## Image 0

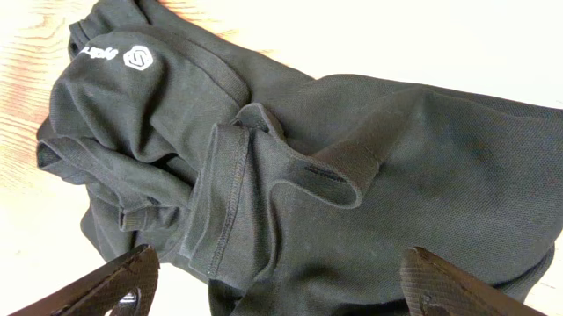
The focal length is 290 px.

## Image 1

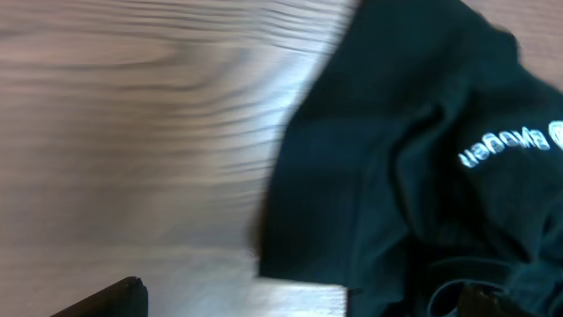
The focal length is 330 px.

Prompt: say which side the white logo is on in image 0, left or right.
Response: Left.

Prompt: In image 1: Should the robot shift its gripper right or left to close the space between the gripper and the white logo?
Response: Right.

